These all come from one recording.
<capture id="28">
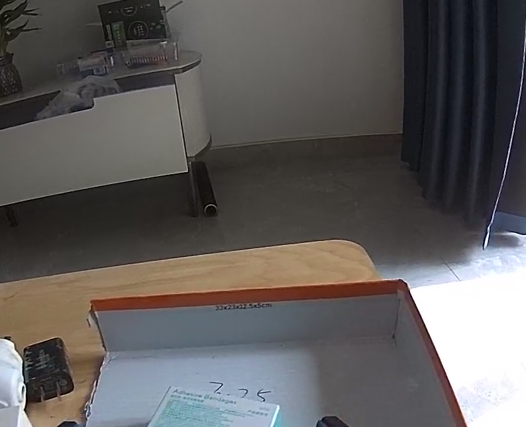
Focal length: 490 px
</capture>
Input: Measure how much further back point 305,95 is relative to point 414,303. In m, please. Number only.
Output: 1.29
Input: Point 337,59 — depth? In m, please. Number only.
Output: 1.55
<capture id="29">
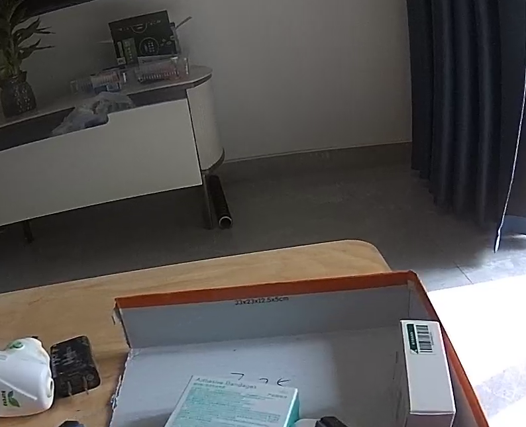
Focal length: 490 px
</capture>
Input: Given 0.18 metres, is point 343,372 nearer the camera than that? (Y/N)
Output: N
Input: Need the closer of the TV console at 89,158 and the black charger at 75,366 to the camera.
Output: black charger
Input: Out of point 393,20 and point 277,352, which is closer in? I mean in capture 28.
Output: point 277,352
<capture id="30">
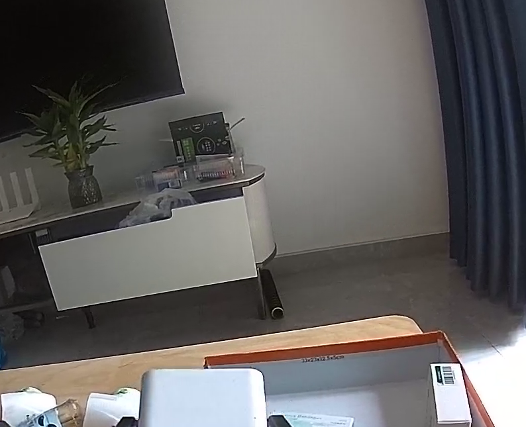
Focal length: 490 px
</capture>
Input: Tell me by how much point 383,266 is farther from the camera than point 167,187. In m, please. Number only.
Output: 0.31
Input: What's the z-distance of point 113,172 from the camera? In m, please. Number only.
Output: 1.66
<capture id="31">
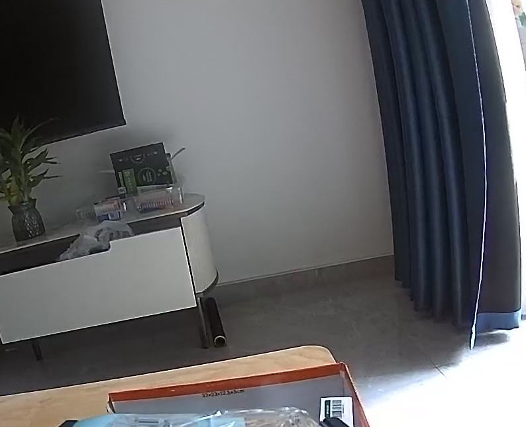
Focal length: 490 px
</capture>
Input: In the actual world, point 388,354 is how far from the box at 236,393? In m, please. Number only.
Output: 0.95
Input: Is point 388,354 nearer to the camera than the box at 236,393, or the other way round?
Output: box at 236,393
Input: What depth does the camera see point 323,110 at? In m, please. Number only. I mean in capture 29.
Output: 1.63
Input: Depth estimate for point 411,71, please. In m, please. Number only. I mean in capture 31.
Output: 1.32
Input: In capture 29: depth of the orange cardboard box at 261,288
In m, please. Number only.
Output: 0.35
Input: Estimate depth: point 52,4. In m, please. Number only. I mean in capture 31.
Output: 1.45
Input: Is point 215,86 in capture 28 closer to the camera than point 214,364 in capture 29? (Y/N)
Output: N
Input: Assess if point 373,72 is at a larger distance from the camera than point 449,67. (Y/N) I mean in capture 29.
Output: Y
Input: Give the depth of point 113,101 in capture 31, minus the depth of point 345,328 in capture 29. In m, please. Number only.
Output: 1.20
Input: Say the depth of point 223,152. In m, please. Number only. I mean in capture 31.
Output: 1.67
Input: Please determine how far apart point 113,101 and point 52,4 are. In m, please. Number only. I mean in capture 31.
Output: 0.42
